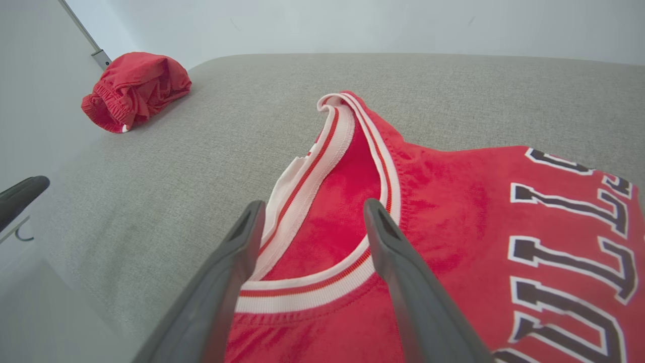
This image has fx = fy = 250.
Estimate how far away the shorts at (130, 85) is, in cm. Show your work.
Actual size ≈ 9.7 cm
Endpoints: (113, 60), (152, 116)
Size in pixels = √((152 − 113)² + (116 − 60)²) = 68 px
Depth = focal length × actual size ÷ size in pixels = 250 × 9.7 ÷ 68 = 35.7 cm
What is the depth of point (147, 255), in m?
0.235
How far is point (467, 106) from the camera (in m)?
0.240
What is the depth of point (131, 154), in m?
0.337
